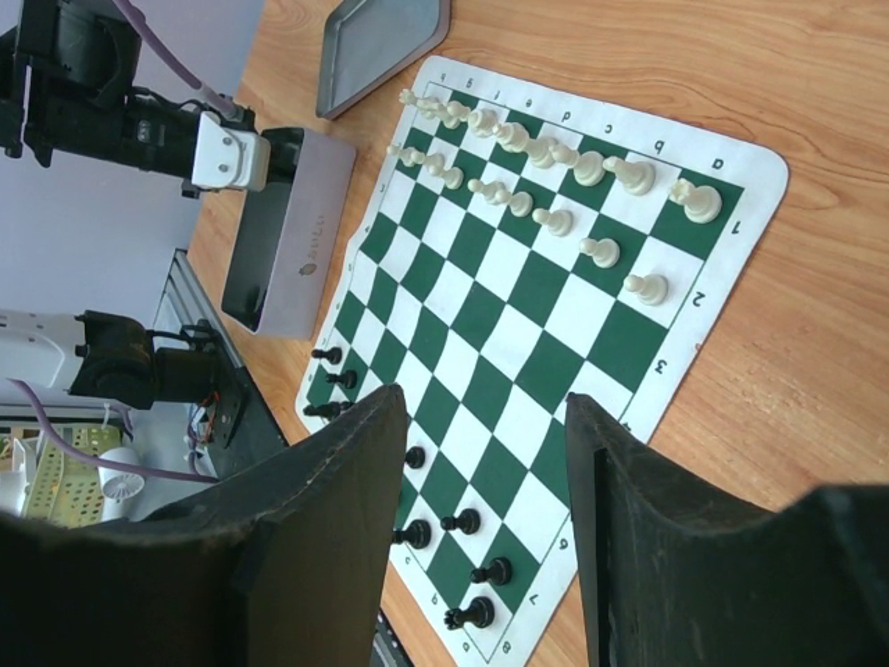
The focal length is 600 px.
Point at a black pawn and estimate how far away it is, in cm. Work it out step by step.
Location: (477, 614)
Opposite edges: (449, 627), (493, 606)
Size in the image = √((493 - 449)² + (627 - 606)²) = 49 px
Actual size ≈ 2.9 cm
Distance = focal length · actual size / size in the image = 600 · 2.9 / 49 = 35.5 cm
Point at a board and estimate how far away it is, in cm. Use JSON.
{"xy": [481, 316], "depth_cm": 39.0}
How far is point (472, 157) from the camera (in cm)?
42.0
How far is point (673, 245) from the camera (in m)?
0.297
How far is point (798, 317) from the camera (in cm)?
25.1
